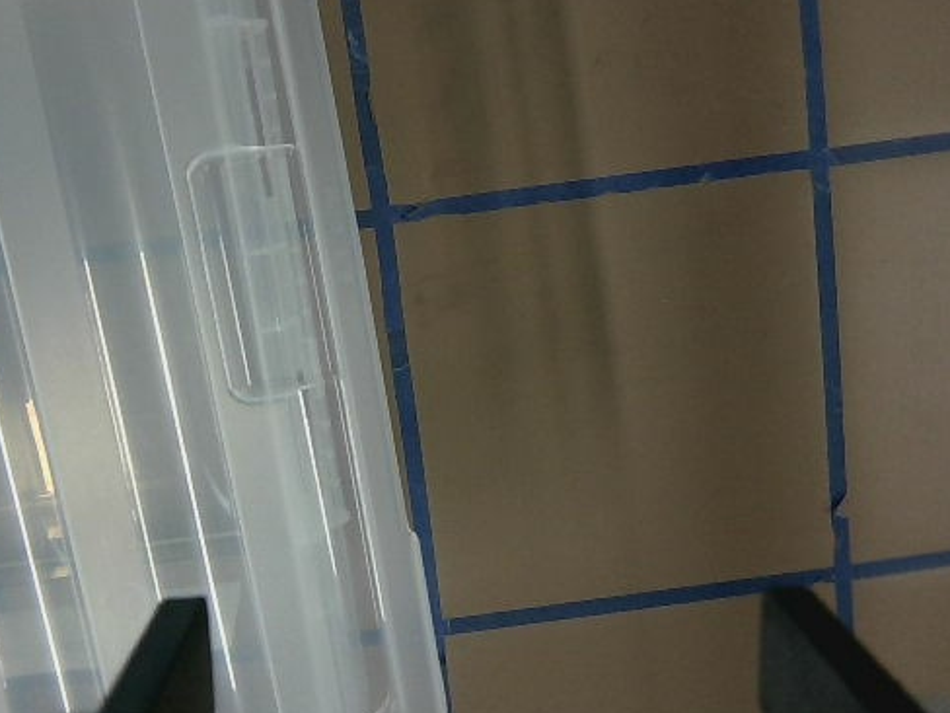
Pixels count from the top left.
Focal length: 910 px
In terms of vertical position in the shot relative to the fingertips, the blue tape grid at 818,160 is further up.
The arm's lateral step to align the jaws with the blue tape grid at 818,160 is 20.6cm right.
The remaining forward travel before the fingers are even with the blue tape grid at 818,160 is 34.1cm.
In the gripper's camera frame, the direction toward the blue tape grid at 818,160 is up.
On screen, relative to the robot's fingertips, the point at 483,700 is lower.
